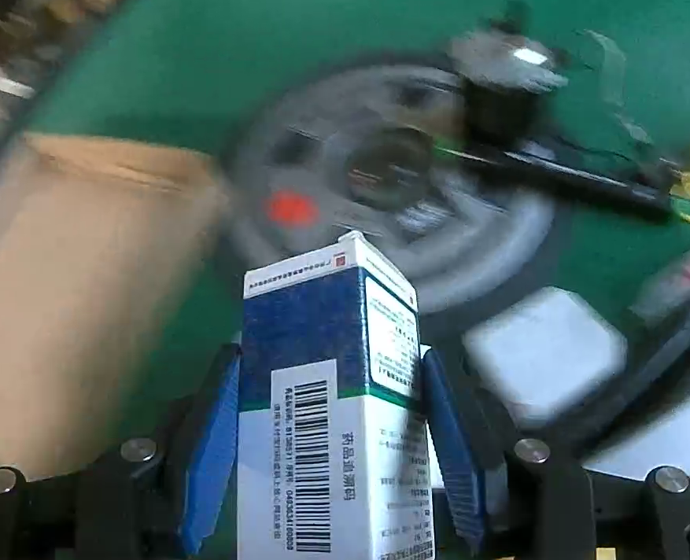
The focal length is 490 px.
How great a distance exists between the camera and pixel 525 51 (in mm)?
231

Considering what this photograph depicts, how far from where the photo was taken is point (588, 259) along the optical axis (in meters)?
0.233

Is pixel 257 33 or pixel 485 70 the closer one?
pixel 485 70

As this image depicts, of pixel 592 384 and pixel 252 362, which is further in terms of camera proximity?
pixel 592 384

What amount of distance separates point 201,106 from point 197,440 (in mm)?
327

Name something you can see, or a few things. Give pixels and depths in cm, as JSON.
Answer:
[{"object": "blue-and-white medicine carton", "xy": [333, 412], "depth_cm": 10.2}, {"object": "green felt table", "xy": [279, 3], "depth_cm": 41.4}]

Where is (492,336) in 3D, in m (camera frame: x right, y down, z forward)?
(0.062, 0.024, 0.197)

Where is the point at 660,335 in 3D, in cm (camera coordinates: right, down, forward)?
(14.1, 2.8, 18.3)

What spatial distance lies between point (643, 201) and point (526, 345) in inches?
4.67

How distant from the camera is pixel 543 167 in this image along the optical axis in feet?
0.819

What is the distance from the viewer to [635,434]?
0.159 meters

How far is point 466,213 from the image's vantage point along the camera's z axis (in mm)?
259

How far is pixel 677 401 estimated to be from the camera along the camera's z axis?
15.9 centimetres

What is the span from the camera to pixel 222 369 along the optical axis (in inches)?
4.29

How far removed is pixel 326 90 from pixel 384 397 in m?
0.279

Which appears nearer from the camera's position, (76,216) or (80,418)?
(80,418)

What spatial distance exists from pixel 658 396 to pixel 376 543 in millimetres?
143

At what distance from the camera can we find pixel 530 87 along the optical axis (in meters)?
0.224
